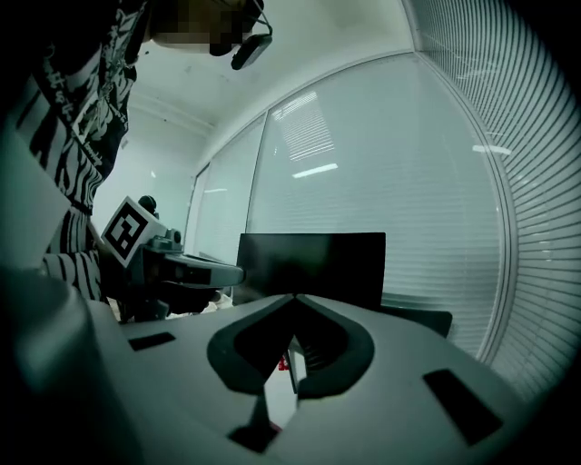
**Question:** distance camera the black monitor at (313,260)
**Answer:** 0.38 m

